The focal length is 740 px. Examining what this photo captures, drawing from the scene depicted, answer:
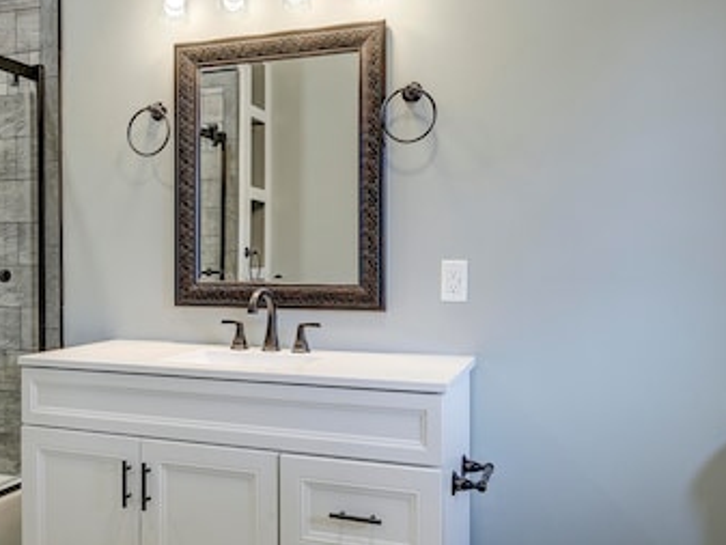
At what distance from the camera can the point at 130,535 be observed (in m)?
1.98

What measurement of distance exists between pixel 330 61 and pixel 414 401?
3.66 feet

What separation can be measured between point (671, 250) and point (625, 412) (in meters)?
0.46

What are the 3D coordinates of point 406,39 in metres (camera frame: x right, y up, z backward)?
(0.12, 0.70, -2.25)

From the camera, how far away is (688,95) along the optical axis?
206 centimetres

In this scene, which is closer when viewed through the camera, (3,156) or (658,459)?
(658,459)

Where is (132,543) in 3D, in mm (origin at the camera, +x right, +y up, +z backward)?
(-636, -747, -1984)

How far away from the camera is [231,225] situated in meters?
2.40

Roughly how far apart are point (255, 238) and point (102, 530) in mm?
987

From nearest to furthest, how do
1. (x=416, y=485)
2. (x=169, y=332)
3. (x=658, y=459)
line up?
(x=416, y=485) < (x=658, y=459) < (x=169, y=332)

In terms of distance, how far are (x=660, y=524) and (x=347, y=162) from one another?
4.41 feet

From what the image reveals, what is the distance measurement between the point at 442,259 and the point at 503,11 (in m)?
0.73

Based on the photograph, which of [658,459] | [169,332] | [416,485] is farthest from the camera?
[169,332]

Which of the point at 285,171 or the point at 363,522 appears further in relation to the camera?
the point at 285,171

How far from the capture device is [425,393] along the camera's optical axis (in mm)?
1760

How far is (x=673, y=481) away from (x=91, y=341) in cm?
191

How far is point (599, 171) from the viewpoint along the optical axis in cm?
211

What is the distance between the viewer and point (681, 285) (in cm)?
206

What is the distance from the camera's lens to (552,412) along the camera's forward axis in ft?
7.06

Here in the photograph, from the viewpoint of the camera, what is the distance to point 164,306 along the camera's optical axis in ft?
8.17

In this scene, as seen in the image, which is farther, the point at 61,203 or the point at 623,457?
the point at 61,203

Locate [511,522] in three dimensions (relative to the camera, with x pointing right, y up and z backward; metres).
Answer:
(0.43, -0.73, -2.19)

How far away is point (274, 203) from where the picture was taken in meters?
2.35
